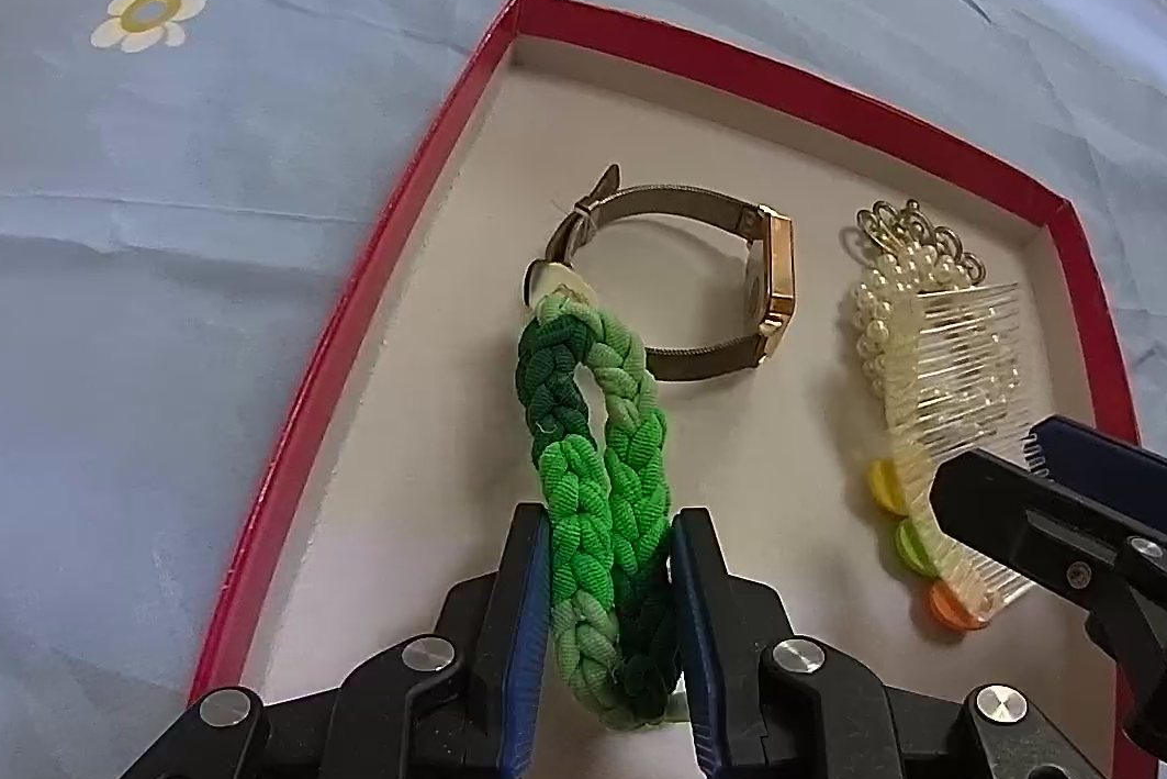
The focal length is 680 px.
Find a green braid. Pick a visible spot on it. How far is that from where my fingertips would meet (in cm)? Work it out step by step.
Where the fingertips would meet: at (609, 533), depth ≈ 13.1 cm
Green braid: at (597, 478), depth ≈ 11.9 cm
Forward = object depth − fingertip depth = 11.9 − 13.1 = -1.2 cm
Right of the fingertips ≈ -0.2 cm
Down from the fingertips ≈ -1.3 cm
Straight-line distance = √(forward² + right² + down²) = √((-1.2)² + (-0.2)² + (-1.3)²) = 1.8 cm
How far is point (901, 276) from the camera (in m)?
0.185
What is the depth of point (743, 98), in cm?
20.8
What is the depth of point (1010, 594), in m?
0.140
